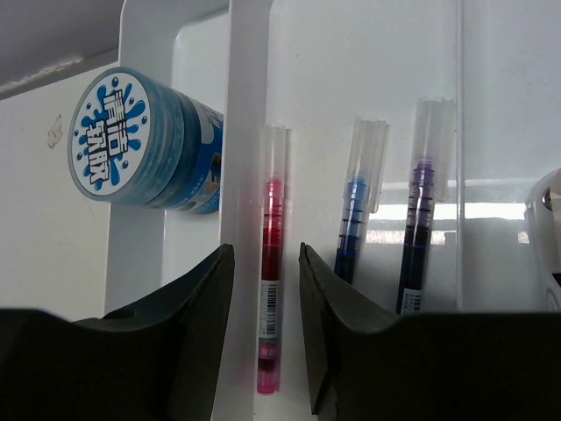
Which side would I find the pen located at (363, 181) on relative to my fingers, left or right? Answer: Right
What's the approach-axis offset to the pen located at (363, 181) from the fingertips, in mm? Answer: About 36 millimeters
